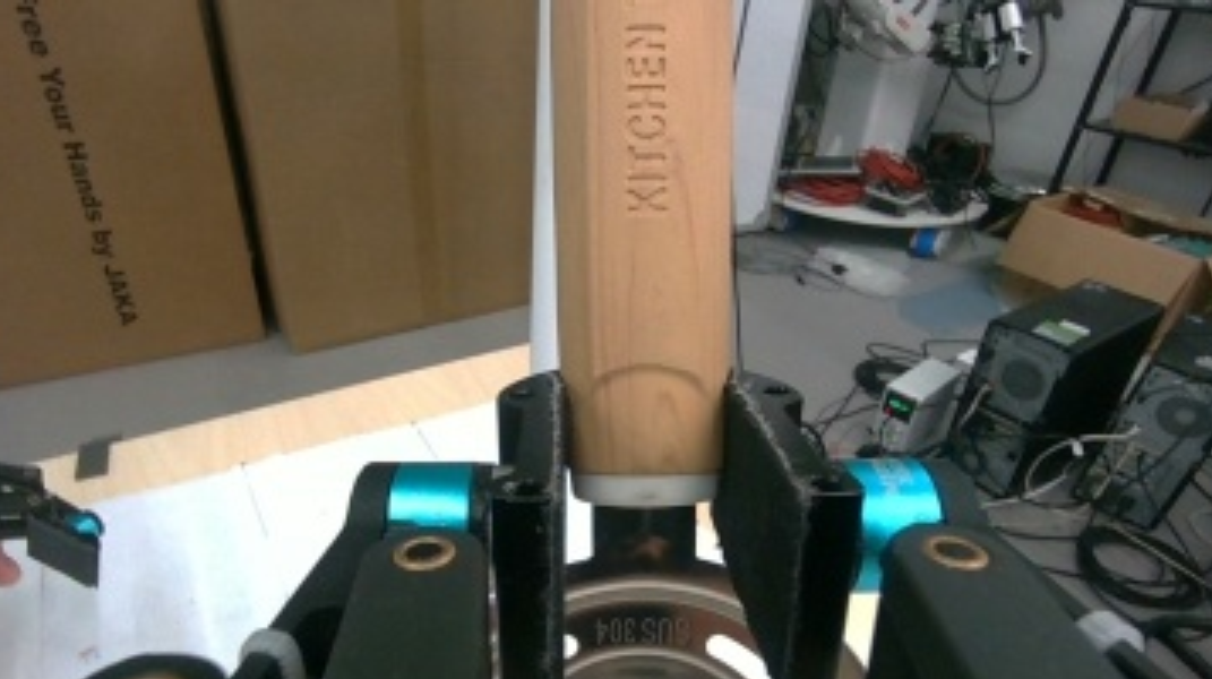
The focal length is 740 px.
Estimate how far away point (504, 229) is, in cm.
200.8
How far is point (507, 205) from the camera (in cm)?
198.1
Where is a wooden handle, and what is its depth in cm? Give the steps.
Position in the image: (639, 49)
Endpoints: (558, 252), (728, 252)
Apparent span = 728 − 558 = 170 px
Actual span ≈ 2.4 cm
Distance = focal length × actual span ÷ apparent span = 740 × 2.4 ÷ 170 = 10.4 cm
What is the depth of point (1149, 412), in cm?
138.0
